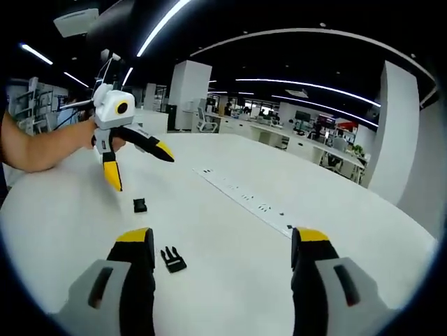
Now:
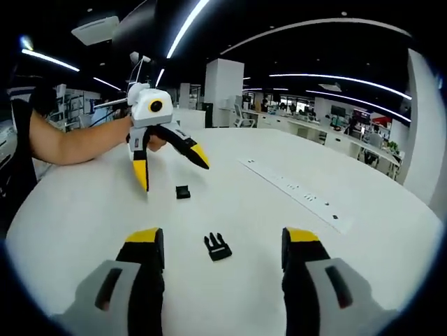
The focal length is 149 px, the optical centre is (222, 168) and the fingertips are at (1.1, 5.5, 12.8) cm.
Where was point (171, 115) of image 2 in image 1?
[133, 117]
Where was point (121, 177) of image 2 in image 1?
[87, 184]
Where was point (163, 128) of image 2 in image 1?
[126, 129]
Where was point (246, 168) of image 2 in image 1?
[201, 178]
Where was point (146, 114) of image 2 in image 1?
[112, 115]
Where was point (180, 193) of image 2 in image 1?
[137, 206]
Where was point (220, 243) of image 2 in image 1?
[175, 256]
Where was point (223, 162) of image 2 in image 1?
[180, 170]
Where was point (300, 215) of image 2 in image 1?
[255, 226]
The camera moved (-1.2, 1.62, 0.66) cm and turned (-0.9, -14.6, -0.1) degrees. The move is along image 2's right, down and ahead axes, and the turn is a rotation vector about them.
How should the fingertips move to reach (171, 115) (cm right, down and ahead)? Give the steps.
Match in image 1: (133, 117)
Lens distortion: too large to triangulate
Depth ≈ 26.3 cm
Right of the camera ≈ -9.9 cm
Down from the camera ≈ -10.2 cm
From the fingertips = (right, down, depth) − fingertips = (-9.9, -10.2, 26.3) − (1.1, 5.5, 12.8) = (-11.0, -15.7, 13.5) cm
Between the fingers? no
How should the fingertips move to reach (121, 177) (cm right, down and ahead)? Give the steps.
Match in image 1: (87, 184)
Lens distortion: too large to triangulate
Depth ≈ 24.4 cm
Right of the camera ≈ -20.1 cm
Down from the camera ≈ 1.9 cm
From the fingertips = (right, down, depth) − fingertips = (-20.1, 1.9, 24.4) − (1.1, 5.5, 12.8) = (-21.2, -3.6, 11.6) cm
Between the fingers? no
